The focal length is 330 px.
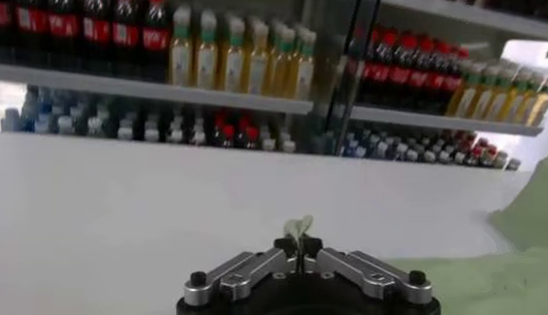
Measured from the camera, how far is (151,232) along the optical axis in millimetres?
304

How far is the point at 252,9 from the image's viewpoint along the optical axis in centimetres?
120.1

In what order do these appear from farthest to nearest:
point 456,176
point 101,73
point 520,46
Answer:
point 520,46
point 101,73
point 456,176

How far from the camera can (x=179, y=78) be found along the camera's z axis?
0.937 meters

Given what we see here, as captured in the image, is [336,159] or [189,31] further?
[189,31]

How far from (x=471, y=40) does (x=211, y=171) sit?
5.016 feet

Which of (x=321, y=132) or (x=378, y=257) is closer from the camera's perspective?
(x=378, y=257)

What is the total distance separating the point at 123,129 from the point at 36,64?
0.855 ft

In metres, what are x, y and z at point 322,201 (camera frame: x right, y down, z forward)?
(0.059, 0.053, 0.402)

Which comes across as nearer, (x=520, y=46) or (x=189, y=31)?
(x=189, y=31)

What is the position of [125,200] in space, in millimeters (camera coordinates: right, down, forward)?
(-151, 43, 337)

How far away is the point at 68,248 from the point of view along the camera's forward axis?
270 mm

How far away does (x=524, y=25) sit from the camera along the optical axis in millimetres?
1112

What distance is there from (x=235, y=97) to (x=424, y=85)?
646mm

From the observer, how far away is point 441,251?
358mm

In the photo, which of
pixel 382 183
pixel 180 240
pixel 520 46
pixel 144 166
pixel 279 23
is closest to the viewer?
pixel 180 240

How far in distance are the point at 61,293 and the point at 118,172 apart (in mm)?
168

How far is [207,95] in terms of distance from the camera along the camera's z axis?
3.116 feet

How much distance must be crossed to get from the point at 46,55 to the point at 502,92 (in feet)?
4.791

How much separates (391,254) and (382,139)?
1.001 metres

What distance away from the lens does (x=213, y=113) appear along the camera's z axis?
3.750 feet

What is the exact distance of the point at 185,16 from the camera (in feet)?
2.914

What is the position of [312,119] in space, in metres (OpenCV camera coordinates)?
(0.122, -0.120, 1.060)
